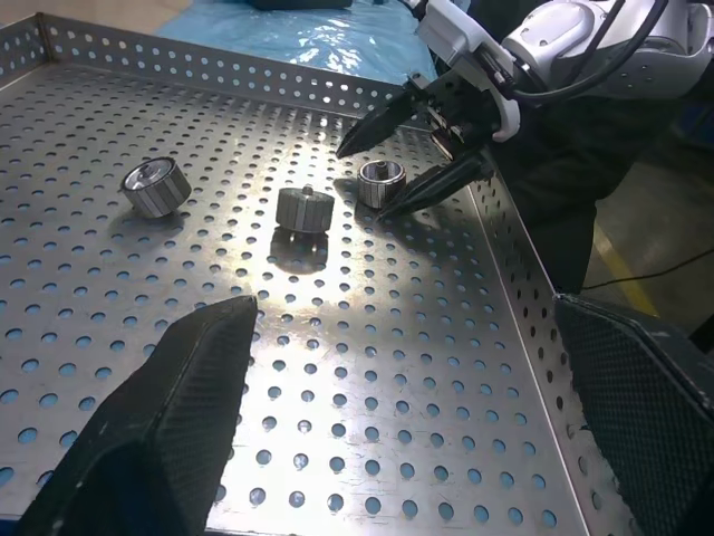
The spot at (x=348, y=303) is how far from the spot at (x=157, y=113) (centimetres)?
25.7 cm
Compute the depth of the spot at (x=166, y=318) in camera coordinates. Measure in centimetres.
22.0 cm
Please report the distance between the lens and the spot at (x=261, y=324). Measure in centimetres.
22.5 cm
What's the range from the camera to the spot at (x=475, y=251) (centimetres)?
30.5 cm
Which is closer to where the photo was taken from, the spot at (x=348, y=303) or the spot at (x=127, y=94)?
The spot at (x=348, y=303)
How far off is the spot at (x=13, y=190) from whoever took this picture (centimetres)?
26.8 cm
